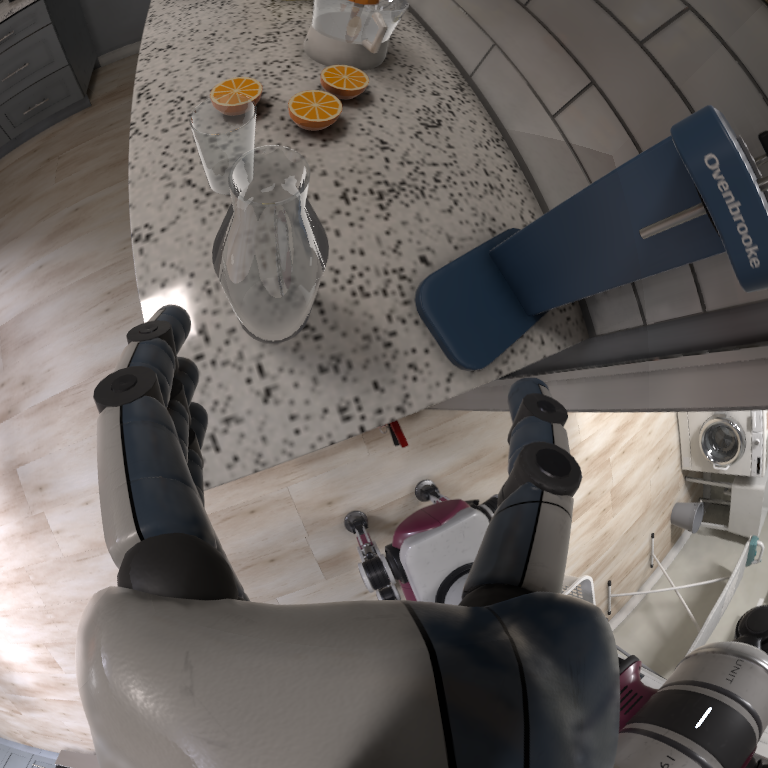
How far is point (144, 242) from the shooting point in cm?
32.0

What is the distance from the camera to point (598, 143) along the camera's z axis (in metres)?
0.340

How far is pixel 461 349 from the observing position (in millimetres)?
414

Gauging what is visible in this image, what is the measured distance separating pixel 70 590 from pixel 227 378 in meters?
1.670

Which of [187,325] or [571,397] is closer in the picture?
[187,325]

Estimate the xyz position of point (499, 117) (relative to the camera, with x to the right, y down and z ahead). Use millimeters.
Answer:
(220, -508, 477)

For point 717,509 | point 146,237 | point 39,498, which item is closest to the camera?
point 146,237

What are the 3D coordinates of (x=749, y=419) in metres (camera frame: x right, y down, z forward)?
(2.693, 0.262, 1.423)

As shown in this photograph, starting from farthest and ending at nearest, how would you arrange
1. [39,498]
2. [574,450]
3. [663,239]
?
[574,450] → [39,498] → [663,239]

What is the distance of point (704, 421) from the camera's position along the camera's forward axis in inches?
72.15

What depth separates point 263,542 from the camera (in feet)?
3.849

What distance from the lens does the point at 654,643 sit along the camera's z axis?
1337mm

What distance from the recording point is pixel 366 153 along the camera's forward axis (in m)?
0.413

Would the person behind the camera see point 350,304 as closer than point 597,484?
Yes

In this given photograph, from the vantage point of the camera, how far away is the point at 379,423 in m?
0.396

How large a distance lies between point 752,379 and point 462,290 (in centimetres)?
42.0

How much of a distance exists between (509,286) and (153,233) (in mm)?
484

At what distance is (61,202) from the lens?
93.0cm

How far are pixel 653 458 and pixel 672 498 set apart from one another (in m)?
0.651

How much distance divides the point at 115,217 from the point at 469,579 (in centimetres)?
174.1

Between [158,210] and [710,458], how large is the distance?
3.383 meters

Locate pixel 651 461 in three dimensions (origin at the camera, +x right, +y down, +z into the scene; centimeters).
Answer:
(201.2, 58.3, 193.8)

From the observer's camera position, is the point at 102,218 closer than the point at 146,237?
No
